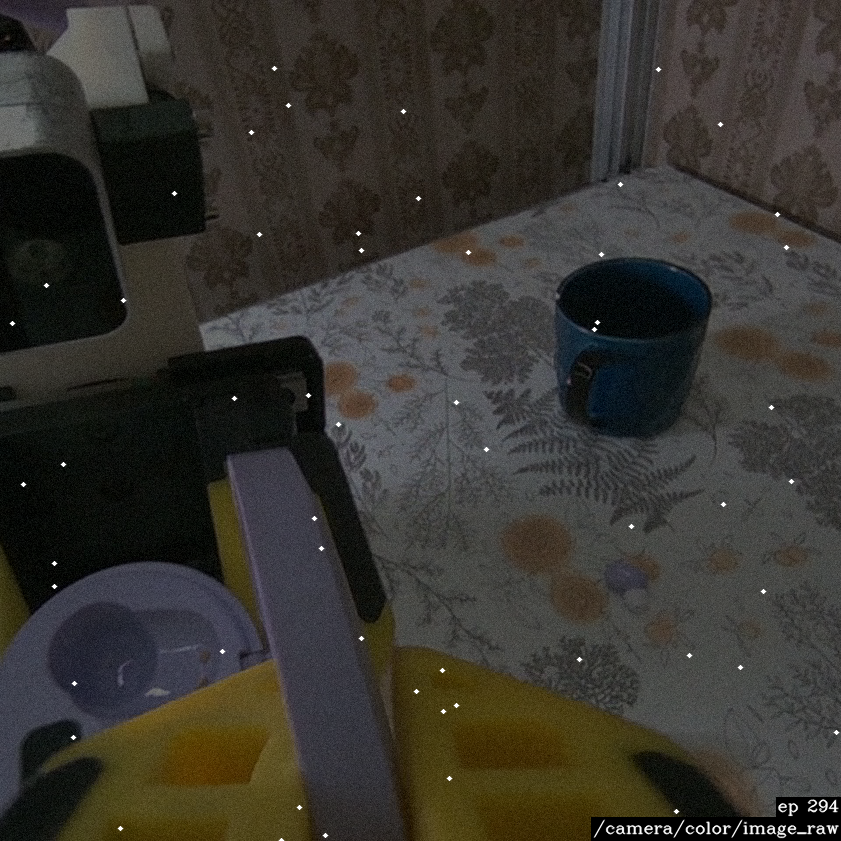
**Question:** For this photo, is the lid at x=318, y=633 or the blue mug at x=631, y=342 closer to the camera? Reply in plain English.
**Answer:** Looks like the lid.

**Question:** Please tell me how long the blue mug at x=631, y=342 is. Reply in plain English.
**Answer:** Approximately 4.5 in.

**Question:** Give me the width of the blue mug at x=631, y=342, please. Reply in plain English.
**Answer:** Roughly 3.2 in.

